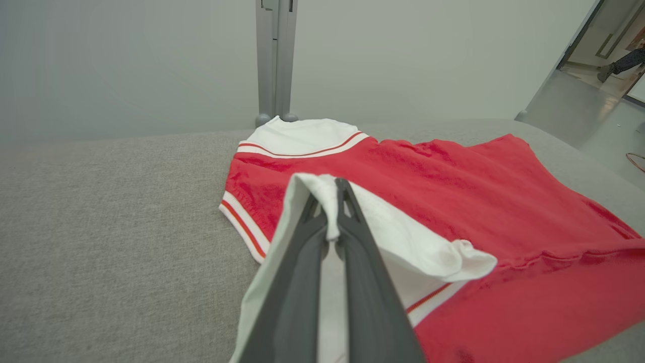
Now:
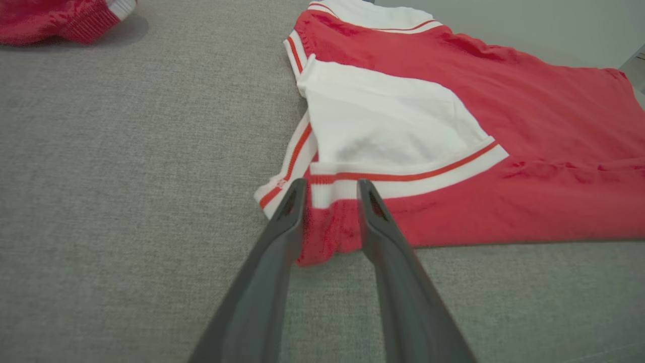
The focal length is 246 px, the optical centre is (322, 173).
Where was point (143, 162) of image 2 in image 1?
out of view
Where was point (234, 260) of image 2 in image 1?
out of view
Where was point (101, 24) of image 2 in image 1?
out of view
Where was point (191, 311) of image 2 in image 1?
out of view
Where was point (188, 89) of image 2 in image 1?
out of view
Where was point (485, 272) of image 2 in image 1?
out of view
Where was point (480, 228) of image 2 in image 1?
out of view
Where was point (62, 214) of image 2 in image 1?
out of view
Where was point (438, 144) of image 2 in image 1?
out of view
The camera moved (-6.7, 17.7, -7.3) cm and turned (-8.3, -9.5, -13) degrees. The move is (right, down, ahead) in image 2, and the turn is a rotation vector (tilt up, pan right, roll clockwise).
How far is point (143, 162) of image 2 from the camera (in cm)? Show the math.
In image 1: out of view, so can't triangulate
Depth ~ 13.3 cm
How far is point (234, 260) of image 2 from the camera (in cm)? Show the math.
In image 1: out of view, so can't triangulate
Depth ~ 11.8 cm
